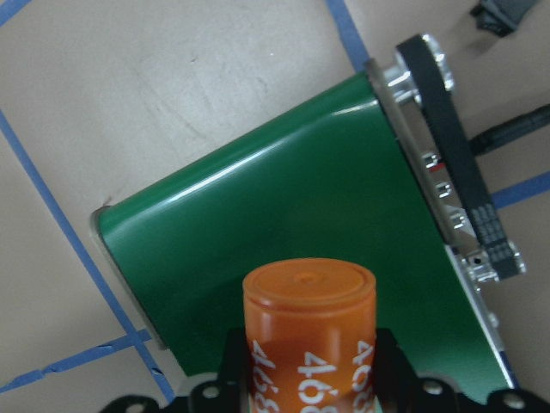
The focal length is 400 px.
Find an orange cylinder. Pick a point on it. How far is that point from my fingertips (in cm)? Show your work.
Where the fingertips would meet: pixel (308, 351), depth ≈ 16.0 cm
Orange cylinder: pixel (310, 307), depth ≈ 12.3 cm
Ahead = object depth - fingertip depth = 12.3 - 16.0 = -3.7 cm
Right of the fingertips ≈ -0.2 cm
Down from the fingertips ≈ -2.7 cm
Total distance = √(ahead² + right² + down²) = √((-3.7)² + (-0.2)² + (-2.7)²) = 4.6 cm
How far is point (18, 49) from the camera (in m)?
0.27
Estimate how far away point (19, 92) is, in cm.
27.5
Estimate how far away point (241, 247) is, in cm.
18.7
